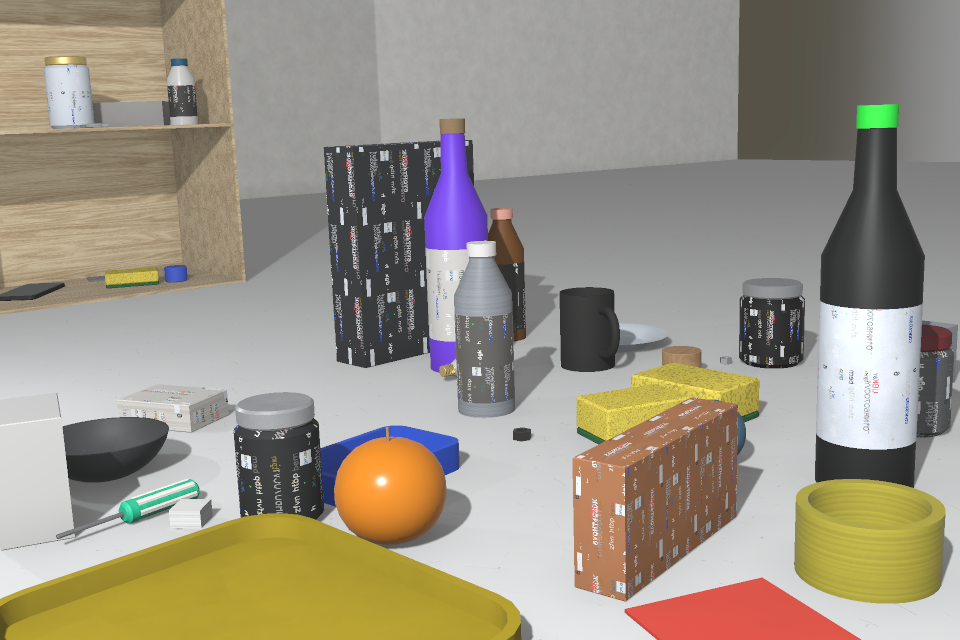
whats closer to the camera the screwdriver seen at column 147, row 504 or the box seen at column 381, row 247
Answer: The screwdriver
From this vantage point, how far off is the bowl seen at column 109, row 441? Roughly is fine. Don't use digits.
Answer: Three feet
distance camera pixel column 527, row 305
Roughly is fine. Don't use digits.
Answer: Six feet
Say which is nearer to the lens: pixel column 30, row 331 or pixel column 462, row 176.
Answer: Pixel column 462, row 176
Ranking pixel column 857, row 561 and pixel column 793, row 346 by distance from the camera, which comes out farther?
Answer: Pixel column 793, row 346
